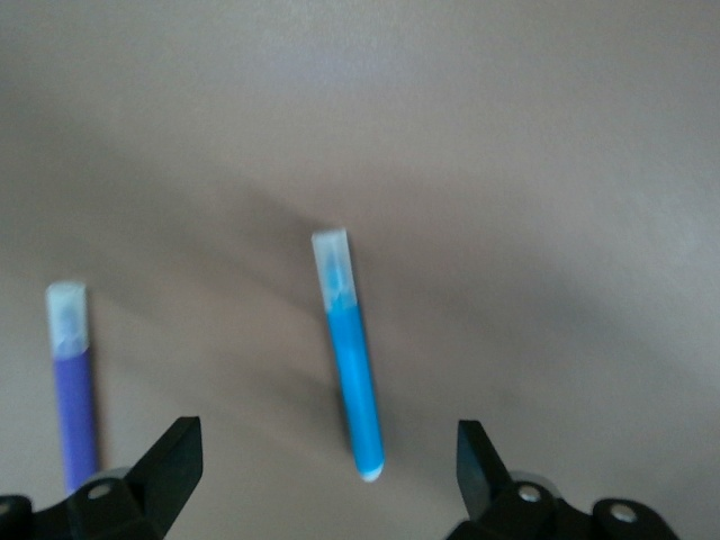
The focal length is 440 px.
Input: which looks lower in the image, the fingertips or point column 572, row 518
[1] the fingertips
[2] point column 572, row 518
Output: [2]
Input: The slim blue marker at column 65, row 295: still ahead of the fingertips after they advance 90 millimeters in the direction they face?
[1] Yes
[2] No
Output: [2]
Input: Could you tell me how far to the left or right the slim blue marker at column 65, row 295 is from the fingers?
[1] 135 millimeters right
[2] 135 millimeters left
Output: [2]
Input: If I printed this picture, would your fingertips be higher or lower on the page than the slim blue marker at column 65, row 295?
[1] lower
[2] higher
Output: [1]
